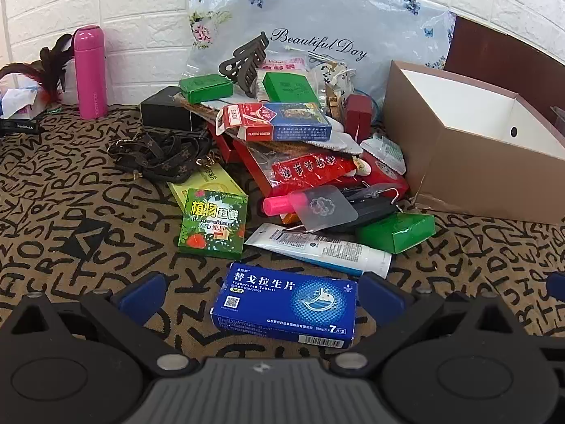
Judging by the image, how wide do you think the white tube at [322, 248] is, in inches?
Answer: 1.0 in
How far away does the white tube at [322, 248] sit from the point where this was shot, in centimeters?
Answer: 26.3 cm
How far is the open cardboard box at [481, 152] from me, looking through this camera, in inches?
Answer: 10.4 in
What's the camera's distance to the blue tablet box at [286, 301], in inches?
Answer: 8.7 in
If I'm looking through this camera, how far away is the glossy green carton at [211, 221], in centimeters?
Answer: 27.3 cm
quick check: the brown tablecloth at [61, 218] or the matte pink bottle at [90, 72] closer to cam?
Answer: the brown tablecloth
